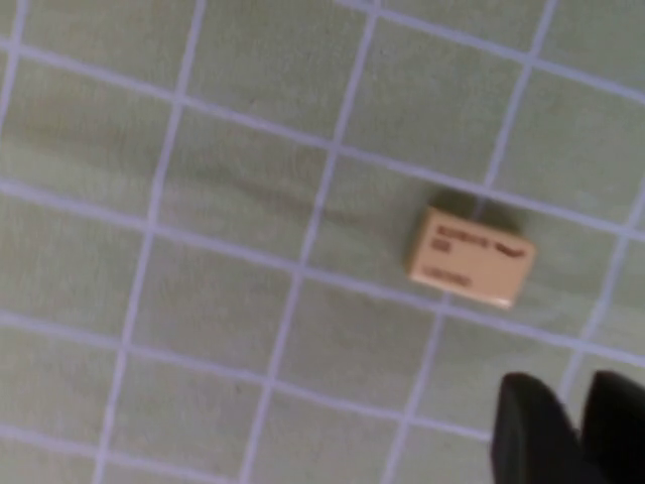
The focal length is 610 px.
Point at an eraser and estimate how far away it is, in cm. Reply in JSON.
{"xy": [470, 255], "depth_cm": 18.7}
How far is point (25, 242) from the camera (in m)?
0.19
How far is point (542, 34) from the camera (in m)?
0.18
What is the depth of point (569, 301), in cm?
20.4
